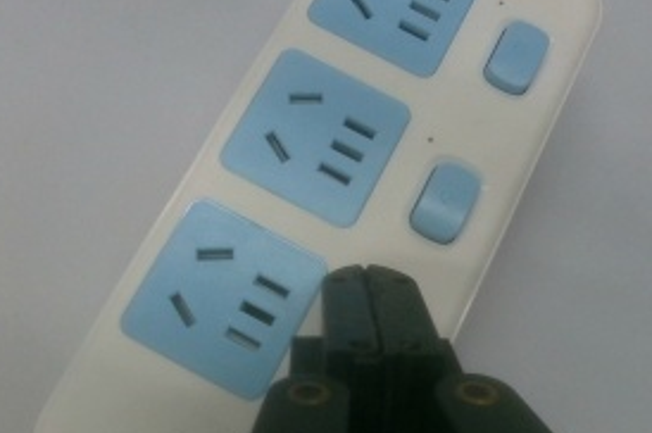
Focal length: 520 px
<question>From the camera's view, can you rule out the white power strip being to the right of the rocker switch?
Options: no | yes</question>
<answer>yes</answer>
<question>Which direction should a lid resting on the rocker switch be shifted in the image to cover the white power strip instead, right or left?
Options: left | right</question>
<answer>left</answer>
